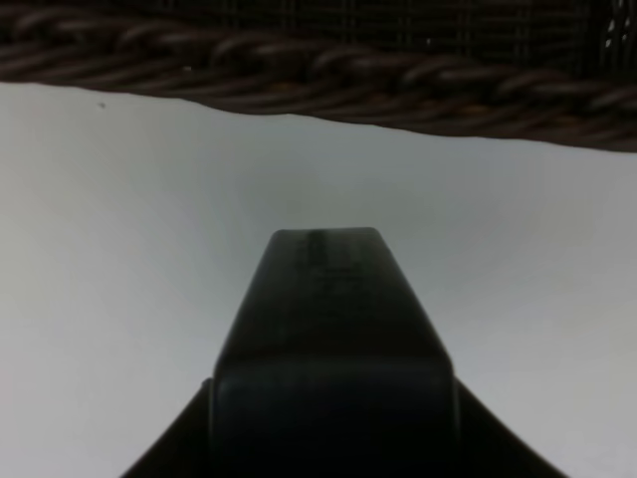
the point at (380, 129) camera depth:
0.22 m
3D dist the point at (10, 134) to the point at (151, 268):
0.07 m
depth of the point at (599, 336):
0.24 m
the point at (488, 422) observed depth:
0.10 m
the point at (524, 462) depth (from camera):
0.08 m
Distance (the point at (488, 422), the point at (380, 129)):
0.14 m
